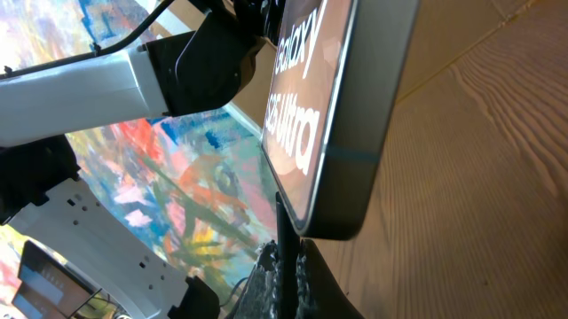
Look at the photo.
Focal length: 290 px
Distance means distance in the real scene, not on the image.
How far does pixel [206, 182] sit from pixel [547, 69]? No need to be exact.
Approximately 36 inches.
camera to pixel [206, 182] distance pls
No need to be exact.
It's roughly 40 inches from the lens.
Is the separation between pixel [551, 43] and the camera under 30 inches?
Yes
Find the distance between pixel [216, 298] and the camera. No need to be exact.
I'd estimate 16 inches.
